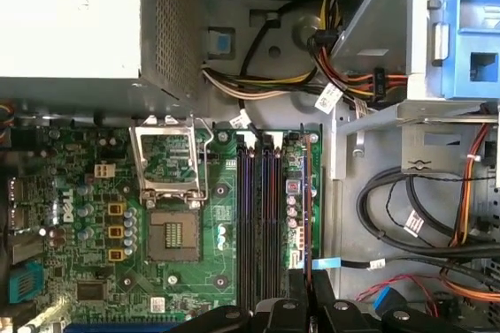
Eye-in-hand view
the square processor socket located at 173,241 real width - 4.0cm
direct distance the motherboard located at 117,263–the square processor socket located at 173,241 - 5.0cm
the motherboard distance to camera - 28.2cm
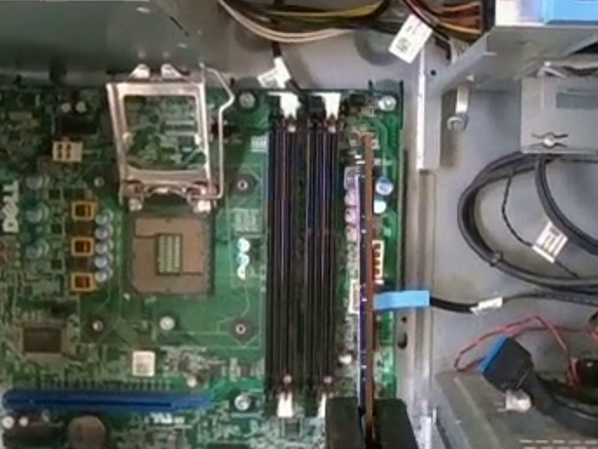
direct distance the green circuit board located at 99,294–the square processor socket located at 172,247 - 4.6cm
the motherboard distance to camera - 35.7cm
